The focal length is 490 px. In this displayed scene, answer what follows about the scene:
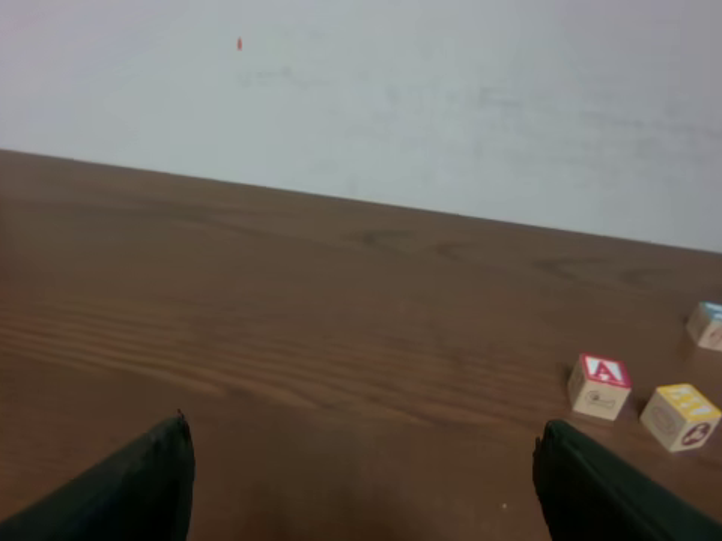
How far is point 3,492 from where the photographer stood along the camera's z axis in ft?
0.808

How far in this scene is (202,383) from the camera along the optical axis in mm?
323

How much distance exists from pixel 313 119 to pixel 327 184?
79 mm

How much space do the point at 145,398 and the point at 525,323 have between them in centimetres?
30.4

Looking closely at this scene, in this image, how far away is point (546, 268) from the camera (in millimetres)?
513

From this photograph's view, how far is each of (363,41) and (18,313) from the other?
0.409 metres

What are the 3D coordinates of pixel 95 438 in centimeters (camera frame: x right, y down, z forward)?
(-15.2, 9.6, 27.9)

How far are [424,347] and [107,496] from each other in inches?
12.81

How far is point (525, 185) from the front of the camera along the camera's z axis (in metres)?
0.580

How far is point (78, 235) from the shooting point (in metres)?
0.468

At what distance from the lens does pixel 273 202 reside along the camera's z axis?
22.85 inches

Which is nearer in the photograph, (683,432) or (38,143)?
(683,432)

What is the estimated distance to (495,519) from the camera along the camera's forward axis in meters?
0.263

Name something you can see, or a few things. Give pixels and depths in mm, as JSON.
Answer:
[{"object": "yellow cube", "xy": [683, 417], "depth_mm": 303}]

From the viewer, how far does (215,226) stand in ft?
1.682

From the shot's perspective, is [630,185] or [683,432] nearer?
[683,432]

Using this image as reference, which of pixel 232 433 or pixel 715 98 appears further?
pixel 715 98

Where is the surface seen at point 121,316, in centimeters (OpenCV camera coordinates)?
(-18.3, 3.5, 37.3)
